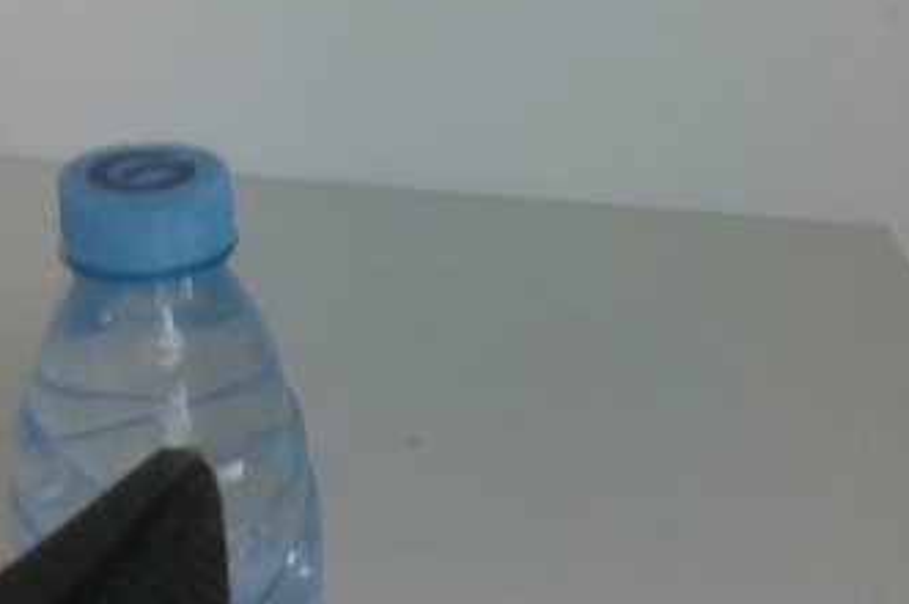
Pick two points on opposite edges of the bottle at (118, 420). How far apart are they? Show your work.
Actual size ≈ 5.4 cm
Opposite edges: (20, 420), (300, 420)
Apparent size = 300 − 20 = 280 px
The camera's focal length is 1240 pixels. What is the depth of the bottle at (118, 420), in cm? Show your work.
Distance = focal length × actual size / apparent size = 1240 × 5.4 / 280 = 23.9 cm
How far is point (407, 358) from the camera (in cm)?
49.8
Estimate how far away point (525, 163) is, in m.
0.64
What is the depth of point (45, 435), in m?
0.24
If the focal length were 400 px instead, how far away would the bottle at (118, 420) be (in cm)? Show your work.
Distance = focal length × actual size / apparent size = 400 × 5.4 / 280 = 7.7 cm
